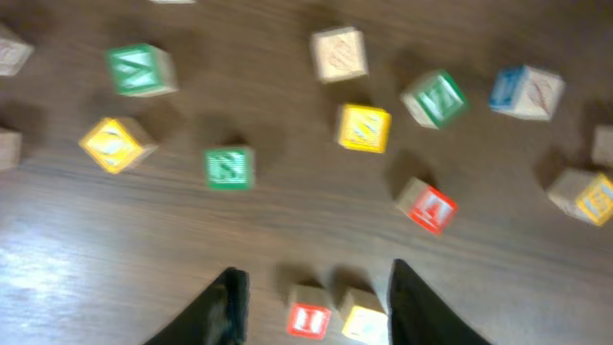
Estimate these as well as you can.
Work out how far the point at (384,17) is from the camera's viewpoint.
Looks like 25 cm.
So how far away from us is the point at (556,153) in this picture?
Looks like 28 cm.
Work out how far the point at (150,25) is from the camera's viewpoint.
About 24 cm.
depth of the point at (92,289)
That's 28 cm.
The point at (432,226) — depth?
It's roughly 25 cm from the lens.
